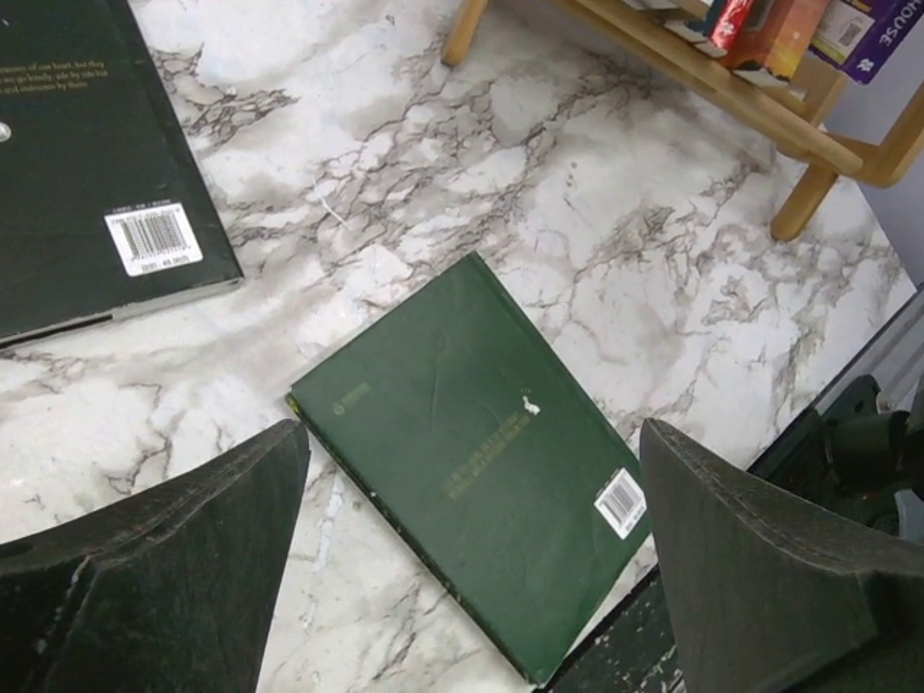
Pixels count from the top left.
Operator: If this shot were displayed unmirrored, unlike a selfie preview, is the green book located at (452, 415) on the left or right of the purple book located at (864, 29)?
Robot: Left.
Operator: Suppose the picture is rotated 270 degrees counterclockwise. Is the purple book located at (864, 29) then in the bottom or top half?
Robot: Bottom.
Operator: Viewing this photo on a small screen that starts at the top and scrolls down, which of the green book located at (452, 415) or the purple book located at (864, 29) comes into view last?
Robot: The green book.
